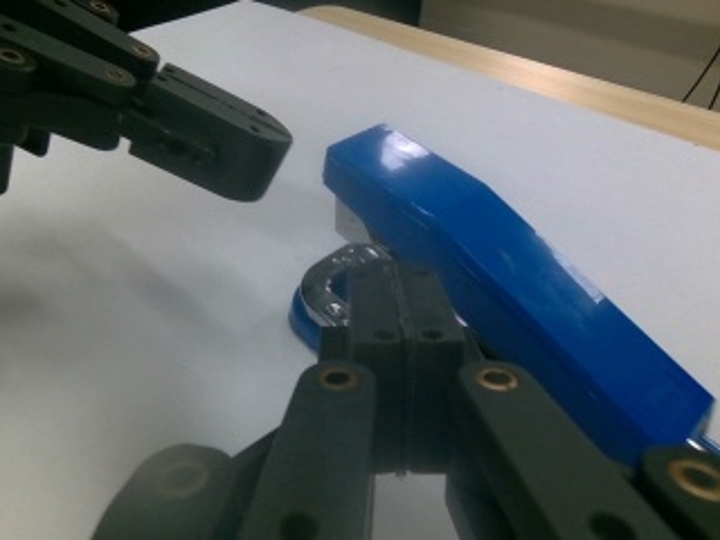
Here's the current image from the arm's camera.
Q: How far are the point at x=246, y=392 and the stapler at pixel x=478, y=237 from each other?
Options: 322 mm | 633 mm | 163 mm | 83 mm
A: 83 mm
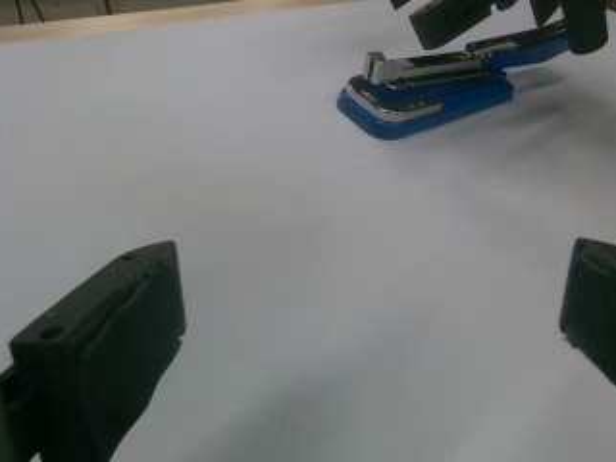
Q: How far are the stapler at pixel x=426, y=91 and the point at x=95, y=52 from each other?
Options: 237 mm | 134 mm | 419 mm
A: 237 mm
